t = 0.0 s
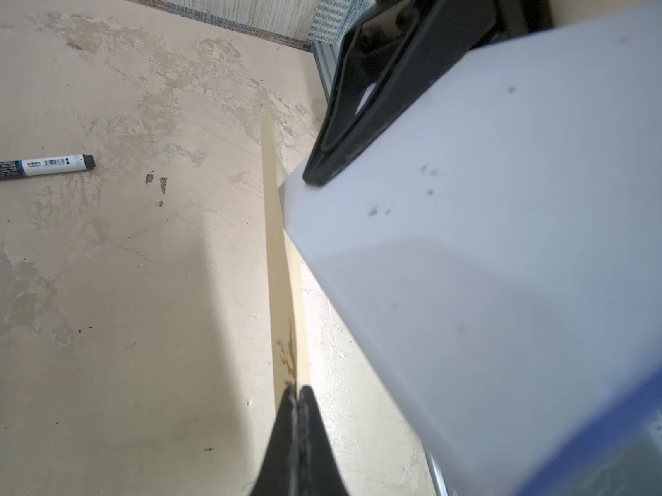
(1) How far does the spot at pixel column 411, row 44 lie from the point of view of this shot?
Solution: 9.3cm, roughly.
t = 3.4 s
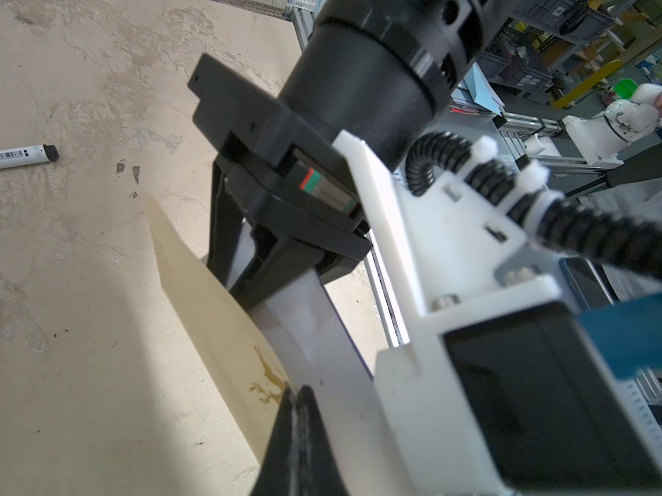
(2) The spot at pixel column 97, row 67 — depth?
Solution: Estimated at 31.7cm.
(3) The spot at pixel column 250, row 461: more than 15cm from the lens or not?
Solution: Yes
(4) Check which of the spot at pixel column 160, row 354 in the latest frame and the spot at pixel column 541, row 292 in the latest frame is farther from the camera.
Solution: The spot at pixel column 160, row 354 in the latest frame is further away.
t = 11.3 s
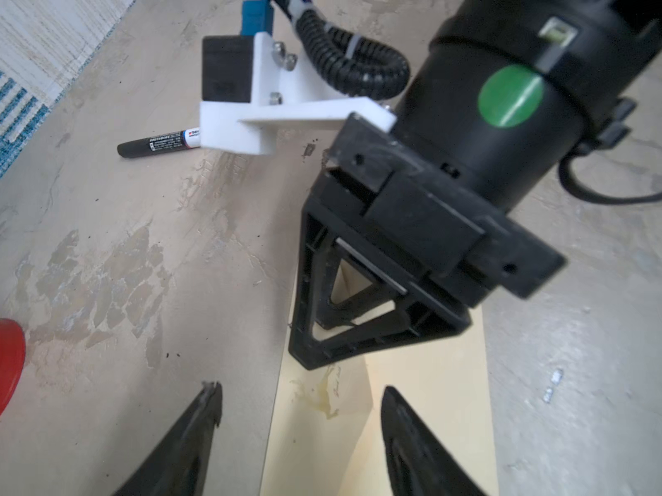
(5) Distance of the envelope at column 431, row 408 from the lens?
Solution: Looks like 14.9cm.
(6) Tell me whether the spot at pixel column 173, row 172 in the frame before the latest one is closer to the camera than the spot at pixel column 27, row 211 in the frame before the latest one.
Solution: No
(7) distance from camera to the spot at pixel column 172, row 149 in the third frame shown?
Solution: Depth: 24.9cm.
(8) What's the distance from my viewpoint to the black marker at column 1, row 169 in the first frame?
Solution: 24.5cm, roughly.
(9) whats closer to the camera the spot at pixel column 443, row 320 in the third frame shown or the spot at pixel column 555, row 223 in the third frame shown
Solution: The spot at pixel column 443, row 320 in the third frame shown is closer.
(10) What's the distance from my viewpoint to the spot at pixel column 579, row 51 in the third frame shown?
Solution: 7.7cm.
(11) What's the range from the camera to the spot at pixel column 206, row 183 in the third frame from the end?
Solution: About 35.0cm from the camera.
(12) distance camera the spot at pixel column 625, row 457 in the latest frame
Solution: Somewhere near 13.6cm.
